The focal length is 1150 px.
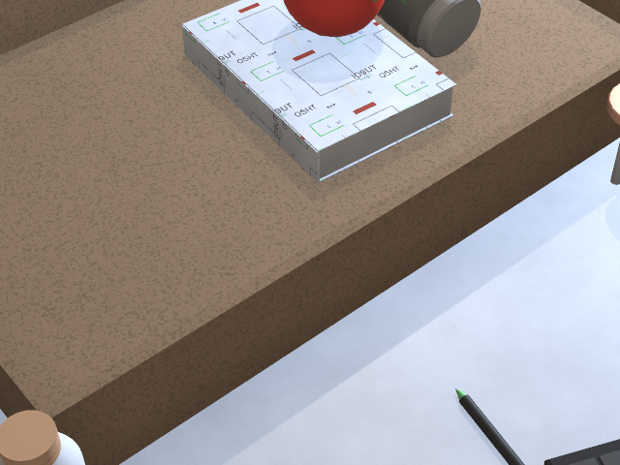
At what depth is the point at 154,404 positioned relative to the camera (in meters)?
0.661

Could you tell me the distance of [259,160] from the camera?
850mm

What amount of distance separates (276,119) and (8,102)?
22.0 centimetres

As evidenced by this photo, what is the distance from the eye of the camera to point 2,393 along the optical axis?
26.35 inches

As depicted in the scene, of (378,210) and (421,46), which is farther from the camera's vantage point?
(421,46)

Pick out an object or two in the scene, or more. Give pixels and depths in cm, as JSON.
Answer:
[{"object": "book", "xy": [318, 83], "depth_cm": 86.2}]

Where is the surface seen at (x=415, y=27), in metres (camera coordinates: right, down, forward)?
(0.083, -0.162, 0.906)

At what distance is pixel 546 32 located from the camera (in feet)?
3.134

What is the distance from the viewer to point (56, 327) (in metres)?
0.741

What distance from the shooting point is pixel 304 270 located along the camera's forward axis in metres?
0.685

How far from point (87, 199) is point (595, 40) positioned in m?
0.435

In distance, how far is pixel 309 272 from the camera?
27.15 inches

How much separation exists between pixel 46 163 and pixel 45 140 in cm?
2.5

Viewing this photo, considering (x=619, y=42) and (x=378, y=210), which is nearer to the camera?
(x=378, y=210)

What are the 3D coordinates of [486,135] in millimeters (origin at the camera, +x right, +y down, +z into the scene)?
(133, -73, 866)

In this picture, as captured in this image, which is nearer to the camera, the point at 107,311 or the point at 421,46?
the point at 107,311

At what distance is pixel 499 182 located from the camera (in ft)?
2.567

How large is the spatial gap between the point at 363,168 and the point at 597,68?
0.223 m
